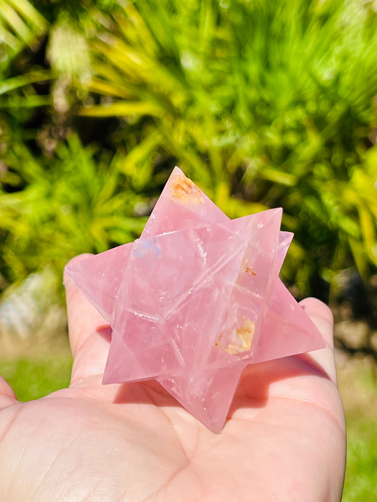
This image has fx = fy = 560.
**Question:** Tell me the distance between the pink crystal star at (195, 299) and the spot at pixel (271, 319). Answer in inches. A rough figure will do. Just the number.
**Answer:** 1

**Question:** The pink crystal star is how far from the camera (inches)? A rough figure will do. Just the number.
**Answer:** 6

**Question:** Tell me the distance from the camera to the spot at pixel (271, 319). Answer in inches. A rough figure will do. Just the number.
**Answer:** 6

